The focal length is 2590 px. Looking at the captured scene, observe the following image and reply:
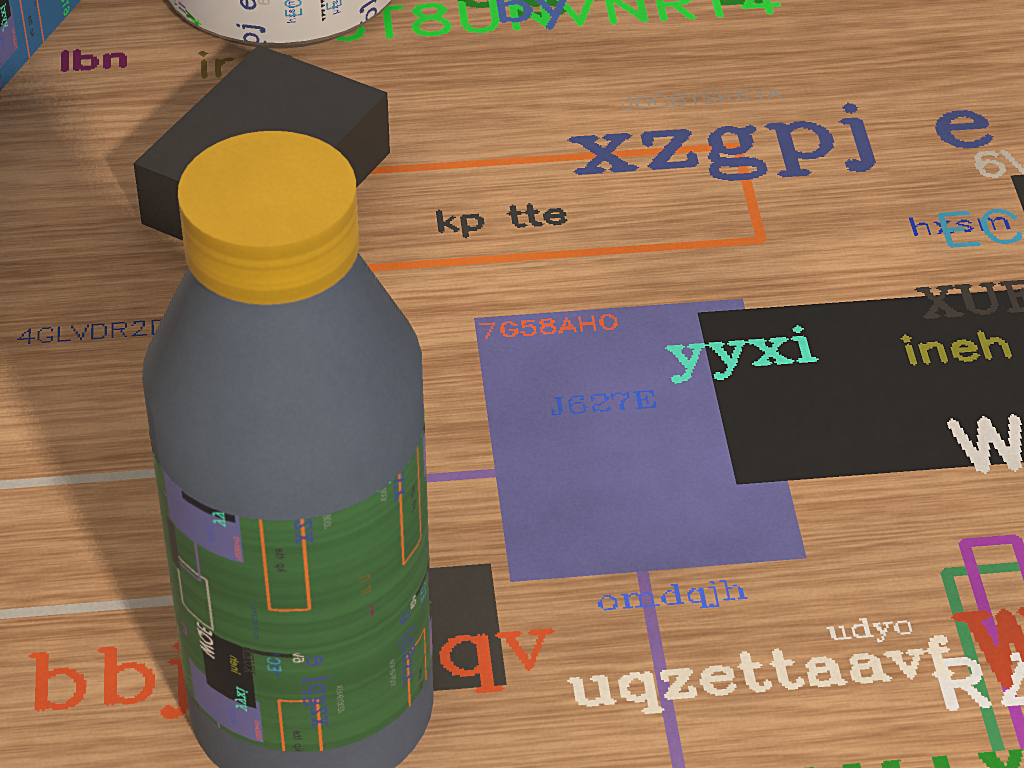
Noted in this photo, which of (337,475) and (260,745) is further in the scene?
(260,745)

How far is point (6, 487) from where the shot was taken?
1.891 ft

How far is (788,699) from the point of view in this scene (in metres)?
0.534

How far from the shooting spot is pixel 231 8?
0.677 meters

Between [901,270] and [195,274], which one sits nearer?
[195,274]

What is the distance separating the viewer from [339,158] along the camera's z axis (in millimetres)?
442

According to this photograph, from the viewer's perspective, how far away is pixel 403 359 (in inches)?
18.09

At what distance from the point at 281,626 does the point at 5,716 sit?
3.29 inches

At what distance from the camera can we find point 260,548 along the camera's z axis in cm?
46.4

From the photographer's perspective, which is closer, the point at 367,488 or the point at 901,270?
the point at 367,488

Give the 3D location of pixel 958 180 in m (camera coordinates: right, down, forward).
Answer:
(0.112, -0.051, 0.651)

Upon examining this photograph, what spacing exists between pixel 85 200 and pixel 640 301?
14.2 centimetres

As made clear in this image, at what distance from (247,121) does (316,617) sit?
194 mm

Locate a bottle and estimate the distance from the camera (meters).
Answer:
(291, 469), 0.450 meters

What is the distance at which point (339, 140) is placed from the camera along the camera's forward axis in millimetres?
631

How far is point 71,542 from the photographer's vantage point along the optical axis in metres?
0.565

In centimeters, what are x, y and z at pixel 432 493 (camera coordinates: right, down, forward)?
(-1.8, 2.4, 57.5)

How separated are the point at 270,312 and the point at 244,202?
0.019 m
